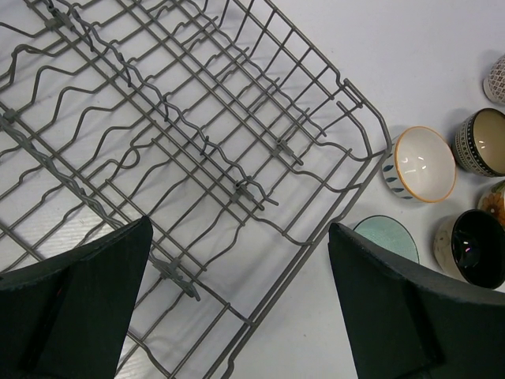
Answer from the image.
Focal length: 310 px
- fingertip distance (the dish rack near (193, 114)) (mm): 277
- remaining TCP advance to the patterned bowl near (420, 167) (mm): 261
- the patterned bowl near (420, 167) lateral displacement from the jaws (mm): right 270
